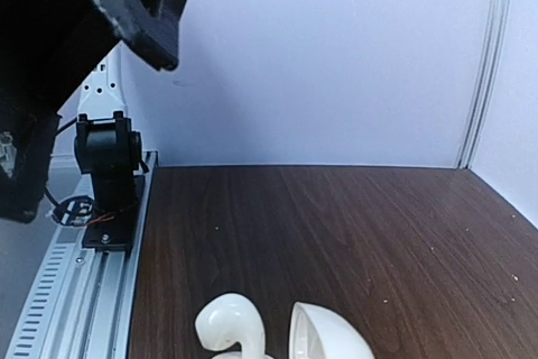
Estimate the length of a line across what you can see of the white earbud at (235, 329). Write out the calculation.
Real span ~ 2.0 cm
Edges: (204, 308), (264, 350)
Span in the image = sqrt((264 - 204)**2 + (350 - 308)**2) = 73 px
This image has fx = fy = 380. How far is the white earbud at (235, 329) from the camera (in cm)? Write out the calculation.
Depth = focal length * real span / span in the image = 380 * 2.0 / 73 = 10.4 cm
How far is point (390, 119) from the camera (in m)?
0.742
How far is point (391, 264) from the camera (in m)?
0.476
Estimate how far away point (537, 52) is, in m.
0.536
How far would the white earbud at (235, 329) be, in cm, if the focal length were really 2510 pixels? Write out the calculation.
Depth = focal length * real span / span in the image = 2510 * 2.0 / 73 = 68.8 cm
